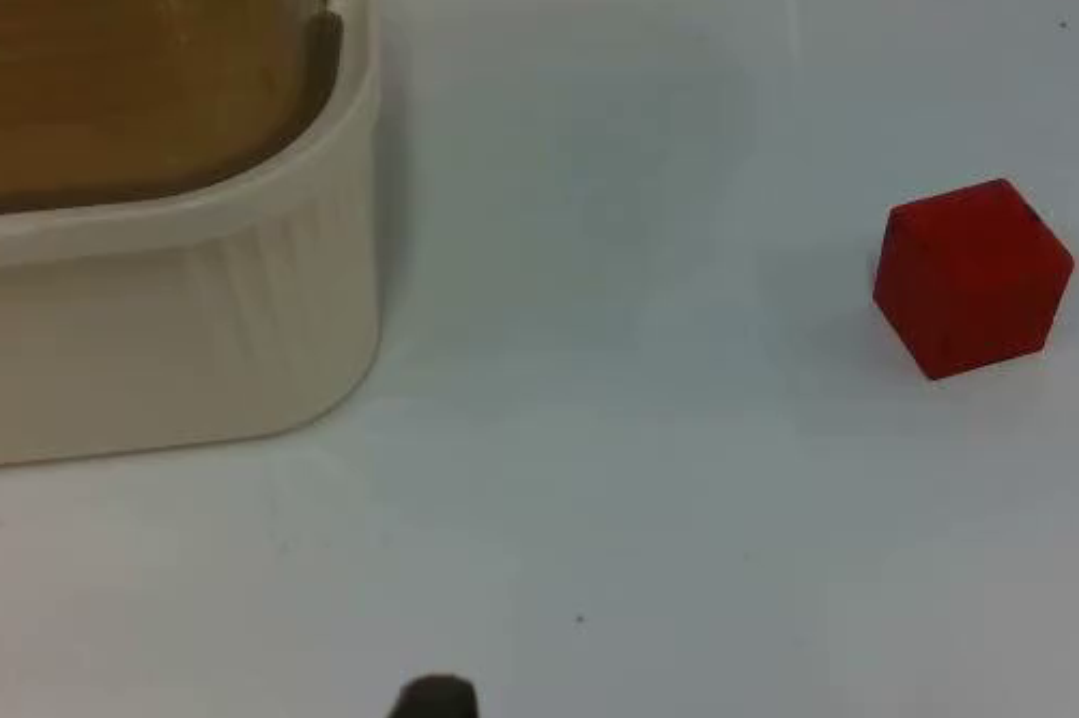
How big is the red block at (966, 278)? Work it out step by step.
Physical size ~ 7.6 cm
Edges: (876, 304), (1067, 250)
Size in pixels = sqrt((1067 - 876)**2 + (304 - 250)**2) = 198 px
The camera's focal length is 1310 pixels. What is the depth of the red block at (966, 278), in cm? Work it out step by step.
Depth = focal length * physical size / size in pixels = 1310 * 7.6 / 198 = 50.3 cm
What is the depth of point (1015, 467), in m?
0.48
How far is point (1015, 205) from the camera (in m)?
0.50
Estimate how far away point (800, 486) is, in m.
0.48
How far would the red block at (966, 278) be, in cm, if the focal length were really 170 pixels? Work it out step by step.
Depth = focal length * physical size / size in pixels = 170 * 7.6 / 198 = 6.5 cm
